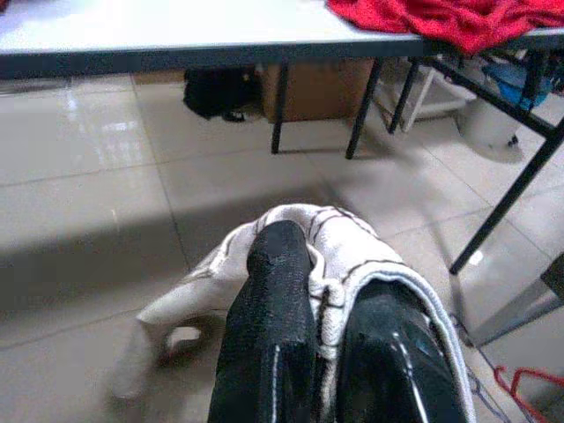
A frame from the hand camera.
The distance between the camera and the pale garment located at x=326, y=239 comes out to 9 cm.
Relative to the camera, point x=391, y=293 sits at a depth of 7 cm.
When point x=237, y=252 and point x=23, y=330 are compared by distance to the camera, the closer is point x=237, y=252.
From the lens, point x=226, y=342 is about 6 cm away.
A straight line from the pale garment located at x=326, y=239 to point x=315, y=275 would be 2 cm long.
In camera coordinates, point x=97, y=52 has a depth of 24 cm.
Comparing point x=380, y=16 with point x=315, y=275, the nearer to the camera is point x=315, y=275.
